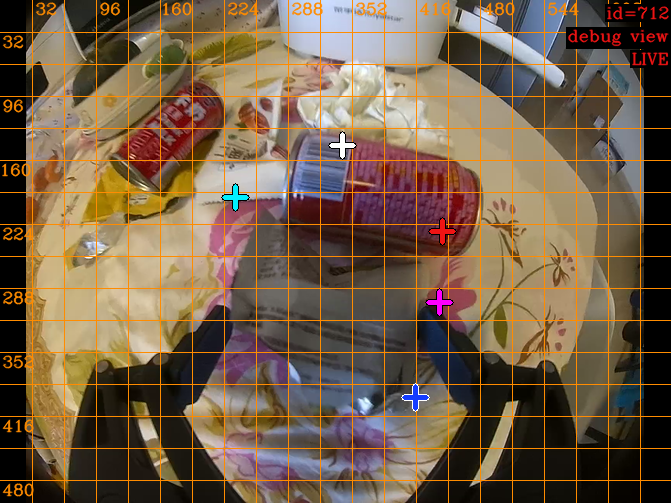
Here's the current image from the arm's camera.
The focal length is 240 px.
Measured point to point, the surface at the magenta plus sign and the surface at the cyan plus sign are 5.1 inches apart.
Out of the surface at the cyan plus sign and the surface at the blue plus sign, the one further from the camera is the surface at the cyan plus sign.
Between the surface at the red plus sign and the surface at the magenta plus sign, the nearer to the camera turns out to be the surface at the red plus sign.
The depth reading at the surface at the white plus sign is 3.6 inches.
